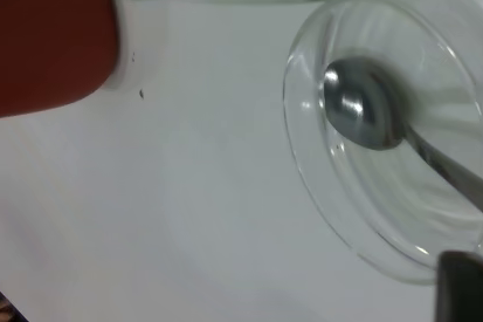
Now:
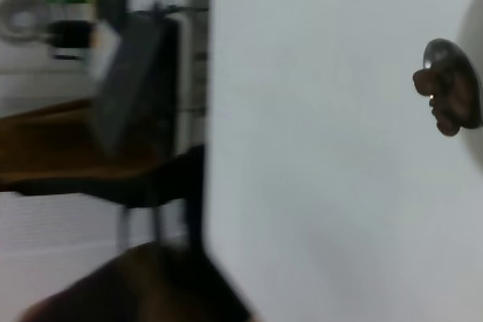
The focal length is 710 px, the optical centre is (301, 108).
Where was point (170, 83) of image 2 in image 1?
out of view
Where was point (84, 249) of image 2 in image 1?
out of view
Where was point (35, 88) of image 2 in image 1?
out of view
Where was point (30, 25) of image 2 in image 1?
out of view
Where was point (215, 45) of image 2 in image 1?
out of view
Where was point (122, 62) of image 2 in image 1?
out of view
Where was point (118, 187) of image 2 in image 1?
out of view
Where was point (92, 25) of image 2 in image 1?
out of view
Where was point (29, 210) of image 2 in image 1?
out of view
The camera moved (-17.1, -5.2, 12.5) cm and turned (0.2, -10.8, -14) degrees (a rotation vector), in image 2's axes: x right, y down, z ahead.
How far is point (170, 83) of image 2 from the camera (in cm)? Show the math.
Match in image 1: out of view, so can't triangulate
Estimated depth ≈ 126.8 cm
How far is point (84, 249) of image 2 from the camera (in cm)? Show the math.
Match in image 1: out of view, so can't triangulate
Estimated depth ≈ 257.7 cm
